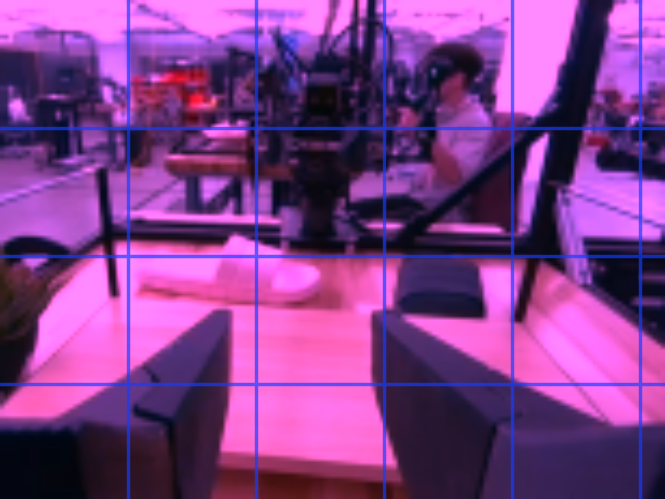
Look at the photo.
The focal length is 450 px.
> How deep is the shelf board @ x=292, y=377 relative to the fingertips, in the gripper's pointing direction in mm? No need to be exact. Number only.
198
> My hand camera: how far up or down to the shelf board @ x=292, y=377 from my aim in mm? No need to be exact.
151 down
